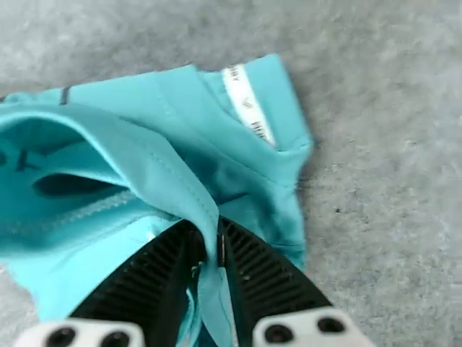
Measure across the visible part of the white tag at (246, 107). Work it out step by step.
Real span ≈ 1.1 cm
Opposite edges: (236, 112), (258, 103)
Span in the image = √((258 − 236)² + (112 − 103)²) = 24 px
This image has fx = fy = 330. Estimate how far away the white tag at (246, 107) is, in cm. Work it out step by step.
Distance from the camera = focal length × real span / span in the image = 330 × 1.1 / 24 = 15.1 cm
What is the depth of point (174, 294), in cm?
9.4
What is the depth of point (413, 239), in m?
0.210
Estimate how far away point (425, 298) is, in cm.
22.1
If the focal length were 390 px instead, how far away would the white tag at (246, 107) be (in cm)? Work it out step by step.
Distance from the camera = focal length × real span / span in the image = 390 × 1.1 / 24 = 17.9 cm
